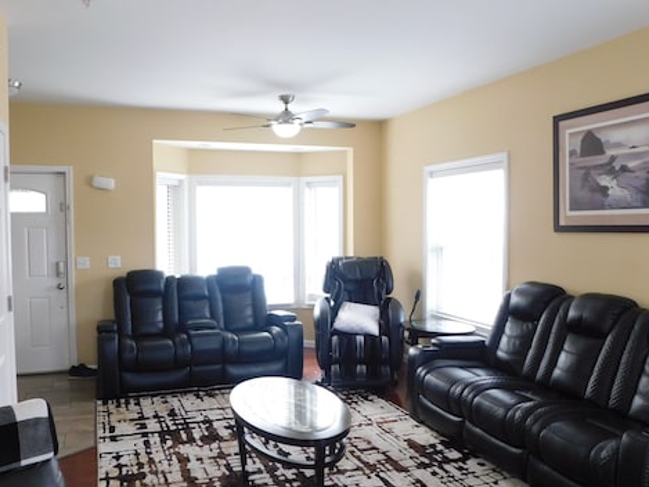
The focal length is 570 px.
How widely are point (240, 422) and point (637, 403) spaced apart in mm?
2169

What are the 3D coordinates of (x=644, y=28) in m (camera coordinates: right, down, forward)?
(1.91, -1.29, 3.56)

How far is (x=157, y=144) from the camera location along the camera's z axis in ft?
19.6

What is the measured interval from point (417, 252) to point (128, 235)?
293 centimetres

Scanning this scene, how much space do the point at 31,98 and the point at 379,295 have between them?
371cm

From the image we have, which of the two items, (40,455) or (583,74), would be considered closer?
(40,455)

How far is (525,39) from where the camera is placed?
3.71 metres

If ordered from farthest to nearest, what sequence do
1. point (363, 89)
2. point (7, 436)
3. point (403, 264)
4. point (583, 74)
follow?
1. point (403, 264)
2. point (363, 89)
3. point (583, 74)
4. point (7, 436)

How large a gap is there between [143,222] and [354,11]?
3.36 m

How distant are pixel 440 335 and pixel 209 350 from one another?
201 cm

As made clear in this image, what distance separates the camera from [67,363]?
18.0 feet

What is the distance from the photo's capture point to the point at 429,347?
4.26 m

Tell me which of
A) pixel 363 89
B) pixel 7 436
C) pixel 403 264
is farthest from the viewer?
pixel 403 264

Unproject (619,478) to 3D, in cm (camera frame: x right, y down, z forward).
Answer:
(131, 105, 261)

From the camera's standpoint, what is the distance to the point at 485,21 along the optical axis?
335 centimetres

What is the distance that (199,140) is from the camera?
229 inches

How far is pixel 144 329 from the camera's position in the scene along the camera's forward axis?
5194 mm

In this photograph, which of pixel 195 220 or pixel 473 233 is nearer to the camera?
pixel 473 233

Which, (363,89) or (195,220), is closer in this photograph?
(363,89)

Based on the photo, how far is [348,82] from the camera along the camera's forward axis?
185 inches

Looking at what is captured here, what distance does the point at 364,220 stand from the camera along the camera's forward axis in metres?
6.55

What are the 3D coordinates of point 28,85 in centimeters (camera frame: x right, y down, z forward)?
(-244, -130, 456)

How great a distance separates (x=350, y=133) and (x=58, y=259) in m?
3.37
